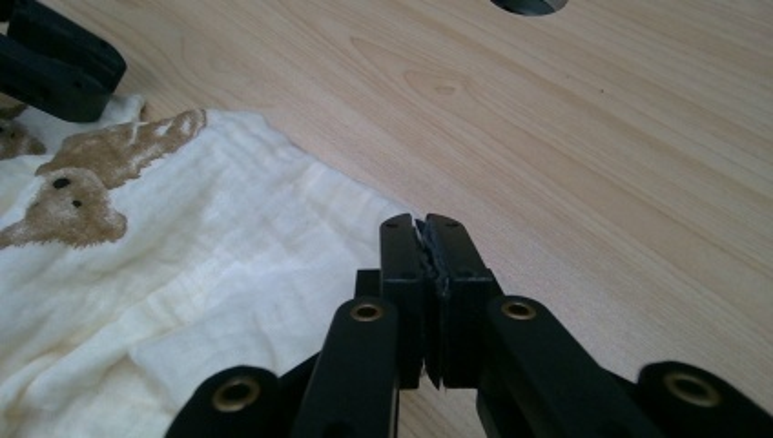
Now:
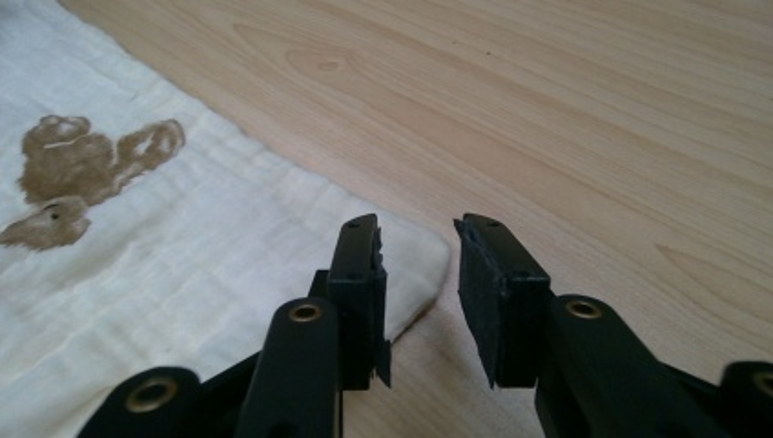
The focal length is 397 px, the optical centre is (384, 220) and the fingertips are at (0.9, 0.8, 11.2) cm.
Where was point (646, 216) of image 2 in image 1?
[763, 274]
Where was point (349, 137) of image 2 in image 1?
[471, 167]
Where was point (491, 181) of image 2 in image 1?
[609, 224]
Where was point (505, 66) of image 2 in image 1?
[618, 106]
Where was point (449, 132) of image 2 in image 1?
[566, 170]
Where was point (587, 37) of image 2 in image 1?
[701, 82]
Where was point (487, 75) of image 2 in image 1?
[601, 114]
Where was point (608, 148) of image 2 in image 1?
[723, 201]
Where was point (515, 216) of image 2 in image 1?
[633, 261]
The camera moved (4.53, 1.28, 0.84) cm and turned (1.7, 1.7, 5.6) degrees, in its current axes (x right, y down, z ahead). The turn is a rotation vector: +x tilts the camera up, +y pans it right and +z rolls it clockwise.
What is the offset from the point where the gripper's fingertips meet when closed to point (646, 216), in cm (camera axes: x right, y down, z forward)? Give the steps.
Same point in image 1: (763, 274)
Lens distortion: small
Corrected for the turn = (763, 274) rotated by (-1.7, -1.7, -5.6) degrees = (746, 249)
Disparity in x = 746 - 646 = 100 px
Pixels from centre = 746 - 384 = 362 px
Depth = (focal length * move right - pixels from centre * move ahead) / disparity = (397 * 4.53 - 362 * 0.84) / 100 = (1798.41 - 304.08) / 100 = 1494.33 / 100 = 14.9 cm
Right of the camera = (x - centre x) * depth / focal length = (646 - 384) * 14.9 / 397 = 9.8 cm
Down from the camera = (y - centre y) * depth / focal length = (216 - 220) * 14.9 / 397 = -0.2 cm
From the fingertips = (right, down, depth) - fingertips = (9.8, -0.2, 14.9) - (0.9, 0.8, 11.2) = (8.9, -1.0, 3.7) cm
If I closed now, would that point be between the fingertips? no
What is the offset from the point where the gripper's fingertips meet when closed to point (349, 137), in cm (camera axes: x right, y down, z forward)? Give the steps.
Same point in image 1: (471, 167)
Lens distortion: small
Corrected for the turn = (471, 167) rotated by (-1.7, -1.7, -5.6) degrees = (453, 172)
Disparity in x = 453 - 349 = 104 px
Pixels from centre = 453 - 384 = 69 px
Depth = (focal length * move right - pixels from centre * move ahead) / disparity = (397 * 4.53 - 69 * 0.84) / 104 = (1798.41 - 57.96) / 104 = 1740.45 / 104 = 16.7 cm
Right of the camera = (x - centre x) * depth / focal length = (349 - 384) * 16.7 / 397 = -1.5 cm
Down from the camera = (y - centre y) * depth / focal length = (137 - 220) * 16.7 / 397 = -3.5 cm
From the fingertips = (right, down, depth) - fingertips = (-1.5, -3.5, 16.7) - (0.9, 0.8, 11.2) = (-2.4, -4.3, 5.5) cm
If I closed now, would that point be between the fingertips? no
